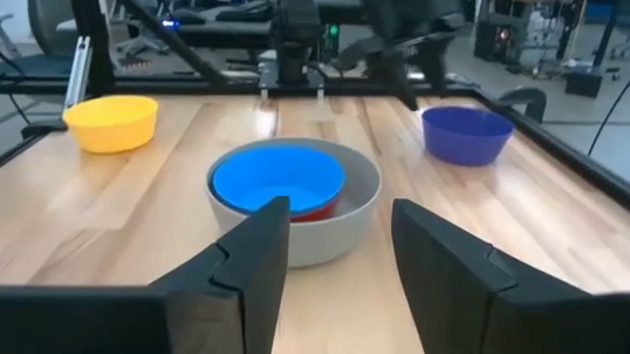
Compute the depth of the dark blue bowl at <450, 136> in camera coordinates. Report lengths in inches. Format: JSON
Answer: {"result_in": 19.2}
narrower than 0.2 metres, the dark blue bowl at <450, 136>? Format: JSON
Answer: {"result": true}
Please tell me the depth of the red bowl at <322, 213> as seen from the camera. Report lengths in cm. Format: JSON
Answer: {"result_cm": 31.6}
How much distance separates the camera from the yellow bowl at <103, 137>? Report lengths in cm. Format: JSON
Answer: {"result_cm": 48.7}
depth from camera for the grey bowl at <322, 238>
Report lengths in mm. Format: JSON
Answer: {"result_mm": 303}
